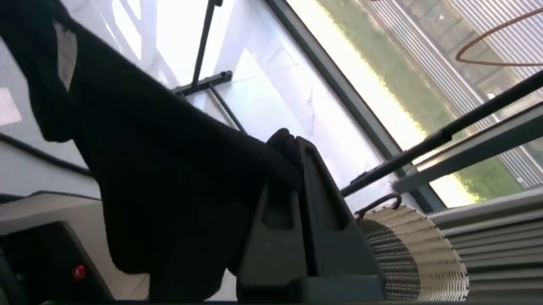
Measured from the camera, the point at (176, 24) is 1.351 meters away.
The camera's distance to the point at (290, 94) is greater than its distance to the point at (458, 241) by 0.320 meters.
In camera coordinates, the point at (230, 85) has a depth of 1.319 meters.
